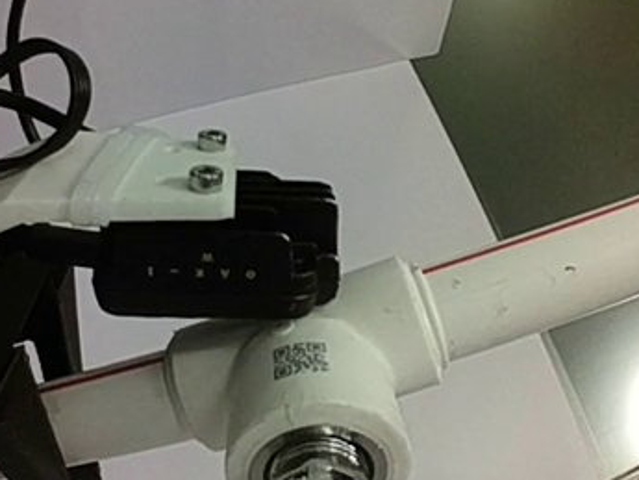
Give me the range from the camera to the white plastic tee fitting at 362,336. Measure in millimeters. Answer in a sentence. In camera coordinates, the white plastic tee fitting at 362,336 has a depth of 142 millimeters.
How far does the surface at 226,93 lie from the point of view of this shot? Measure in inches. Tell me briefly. The depth of the surface at 226,93 is 34.9 inches.
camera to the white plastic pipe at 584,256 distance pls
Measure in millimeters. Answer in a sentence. Along the camera's viewing axis, the white plastic pipe at 584,256 is 149 millimeters out.
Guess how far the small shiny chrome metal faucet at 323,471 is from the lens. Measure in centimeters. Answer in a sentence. The distance from the camera to the small shiny chrome metal faucet at 323,471 is 10.8 centimeters.
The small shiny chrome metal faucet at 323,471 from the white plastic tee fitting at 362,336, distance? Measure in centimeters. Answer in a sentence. The distance separating the small shiny chrome metal faucet at 323,471 and the white plastic tee fitting at 362,336 is roughly 4.0 centimeters.
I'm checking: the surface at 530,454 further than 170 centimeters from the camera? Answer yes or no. no
